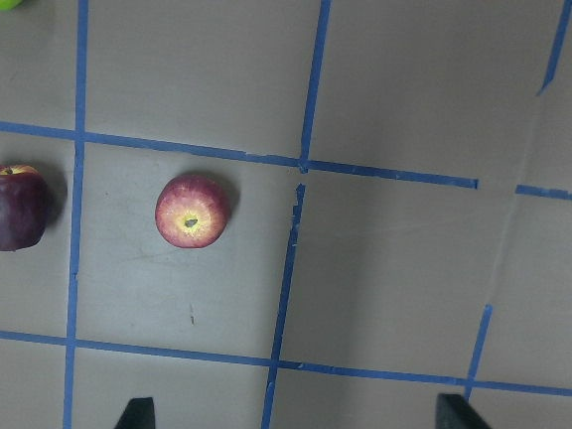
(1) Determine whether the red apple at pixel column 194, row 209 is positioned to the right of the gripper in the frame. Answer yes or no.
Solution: no
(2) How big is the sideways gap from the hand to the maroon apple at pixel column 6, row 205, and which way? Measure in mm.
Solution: 253 mm left to line up with the maroon apple at pixel column 6, row 205.
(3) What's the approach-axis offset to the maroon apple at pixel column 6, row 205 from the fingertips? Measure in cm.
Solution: Approximately 28.4 cm.
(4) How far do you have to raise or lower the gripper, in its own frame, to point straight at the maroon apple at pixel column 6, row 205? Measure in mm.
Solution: For the arm to point straight at the maroon apple at pixel column 6, row 205, its up/down shift in the gripper frame is 59 mm up.
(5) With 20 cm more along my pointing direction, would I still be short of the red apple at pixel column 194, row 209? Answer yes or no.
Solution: yes
